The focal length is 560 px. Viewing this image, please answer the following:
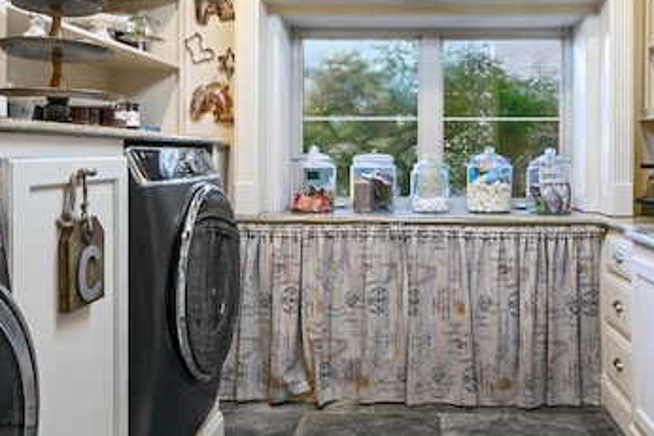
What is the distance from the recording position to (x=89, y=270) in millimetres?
1294

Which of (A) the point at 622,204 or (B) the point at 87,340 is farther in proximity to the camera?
(A) the point at 622,204

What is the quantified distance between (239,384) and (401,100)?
1596mm

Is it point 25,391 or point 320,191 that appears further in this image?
point 320,191

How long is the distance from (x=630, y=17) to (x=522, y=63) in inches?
24.5

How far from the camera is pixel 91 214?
1313mm

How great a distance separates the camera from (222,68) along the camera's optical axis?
2.83m

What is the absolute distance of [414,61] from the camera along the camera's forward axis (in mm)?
2907

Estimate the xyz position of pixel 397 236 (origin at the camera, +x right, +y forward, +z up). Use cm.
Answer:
(32, 247, -8)

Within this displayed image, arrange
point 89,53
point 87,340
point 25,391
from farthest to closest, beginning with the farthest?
point 89,53, point 87,340, point 25,391

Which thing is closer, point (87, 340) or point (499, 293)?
point (87, 340)

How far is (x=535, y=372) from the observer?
7.91 feet

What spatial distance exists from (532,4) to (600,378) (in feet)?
5.77

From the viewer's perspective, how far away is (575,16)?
2569 mm

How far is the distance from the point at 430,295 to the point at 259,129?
111cm

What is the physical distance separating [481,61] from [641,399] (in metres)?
1.79

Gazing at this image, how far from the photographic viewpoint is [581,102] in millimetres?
2629

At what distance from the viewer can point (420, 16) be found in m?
2.68

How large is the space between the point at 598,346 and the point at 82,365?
2.03m

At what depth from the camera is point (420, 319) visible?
2481 mm

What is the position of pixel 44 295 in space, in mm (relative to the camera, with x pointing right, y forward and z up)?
(-535, 1185, -142)

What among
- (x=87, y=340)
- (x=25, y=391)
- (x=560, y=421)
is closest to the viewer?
(x=25, y=391)

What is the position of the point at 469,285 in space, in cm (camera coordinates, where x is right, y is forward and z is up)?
(64, 243, -30)
